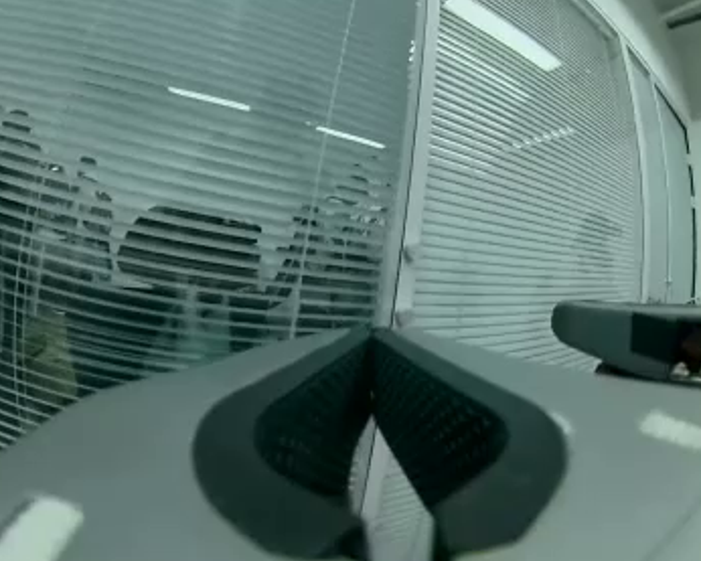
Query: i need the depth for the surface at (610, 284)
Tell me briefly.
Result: The surface at (610, 284) appears at a camera distance of 86.1 centimeters.
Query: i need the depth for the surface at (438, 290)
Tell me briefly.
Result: The surface at (438, 290) appears at a camera distance of 57.6 centimeters.
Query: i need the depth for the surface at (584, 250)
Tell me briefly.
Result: The surface at (584, 250) appears at a camera distance of 77.0 centimeters.
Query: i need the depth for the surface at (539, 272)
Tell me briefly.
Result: The surface at (539, 272) appears at a camera distance of 69.1 centimeters.
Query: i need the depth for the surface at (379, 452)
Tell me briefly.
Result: The surface at (379, 452) appears at a camera distance of 54.1 centimeters.
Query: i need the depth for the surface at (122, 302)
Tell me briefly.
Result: The surface at (122, 302) appears at a camera distance of 39.0 centimeters.
